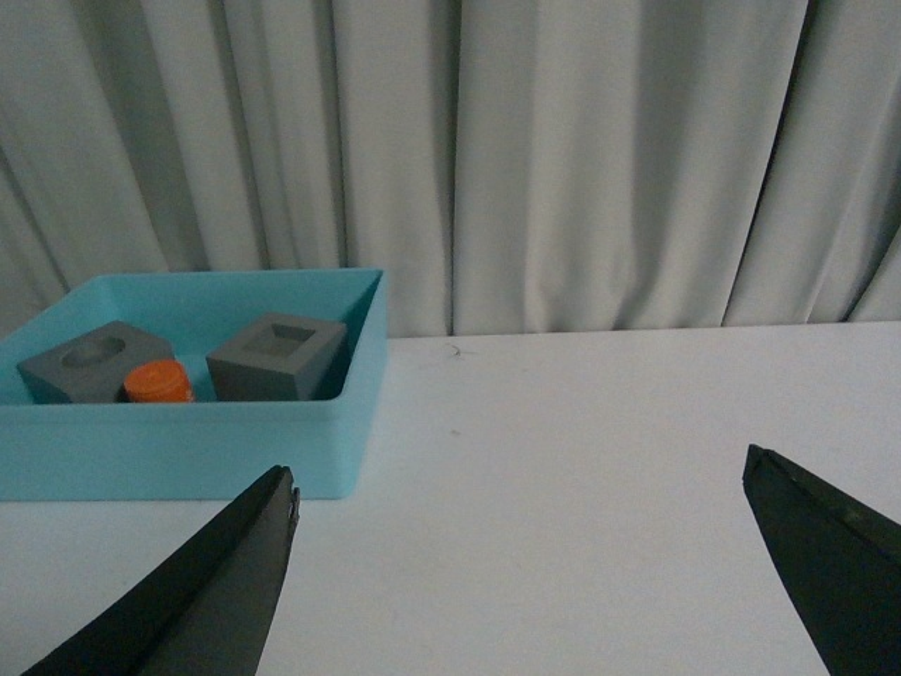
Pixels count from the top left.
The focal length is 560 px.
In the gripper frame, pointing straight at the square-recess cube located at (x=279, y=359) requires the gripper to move down.
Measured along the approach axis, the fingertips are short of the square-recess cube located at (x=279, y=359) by 33 cm.
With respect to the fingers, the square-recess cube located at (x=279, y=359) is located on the left.
